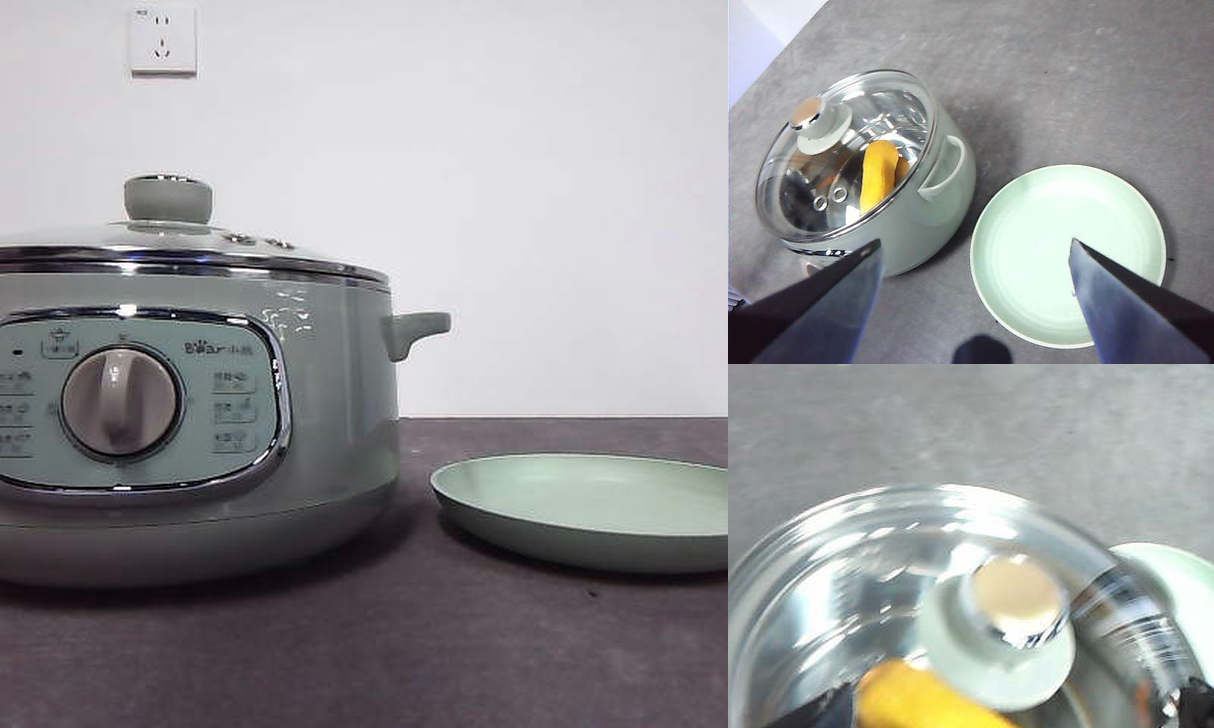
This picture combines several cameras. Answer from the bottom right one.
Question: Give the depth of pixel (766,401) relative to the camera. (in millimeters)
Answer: 588 mm

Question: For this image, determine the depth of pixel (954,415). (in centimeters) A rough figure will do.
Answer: 65 cm

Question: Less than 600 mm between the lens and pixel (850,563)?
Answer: yes

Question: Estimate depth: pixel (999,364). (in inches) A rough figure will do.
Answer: 30 in

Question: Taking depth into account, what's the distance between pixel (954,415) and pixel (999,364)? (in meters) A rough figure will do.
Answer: 0.14 m

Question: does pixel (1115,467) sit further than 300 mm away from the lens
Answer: yes

